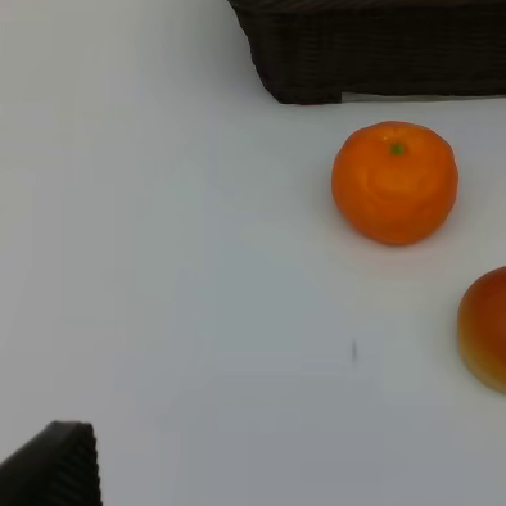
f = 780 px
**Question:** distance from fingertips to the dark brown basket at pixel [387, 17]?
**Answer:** About 35.9 centimeters

